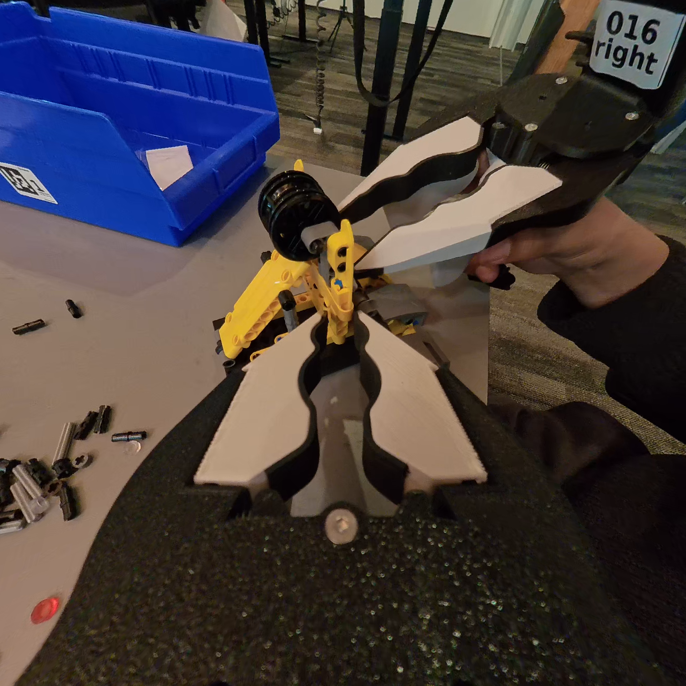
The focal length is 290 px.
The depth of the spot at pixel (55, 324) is 20.4 cm.
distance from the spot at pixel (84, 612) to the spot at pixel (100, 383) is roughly 17.9 cm
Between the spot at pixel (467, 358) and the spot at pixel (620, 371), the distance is 14.9 cm.
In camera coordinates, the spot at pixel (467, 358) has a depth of 21.9 cm.
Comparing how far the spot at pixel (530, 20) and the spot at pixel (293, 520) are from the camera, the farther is the spot at pixel (530, 20).
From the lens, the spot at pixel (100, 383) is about 18.3 cm away.
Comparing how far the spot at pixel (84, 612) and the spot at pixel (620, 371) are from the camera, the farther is the spot at pixel (620, 371).
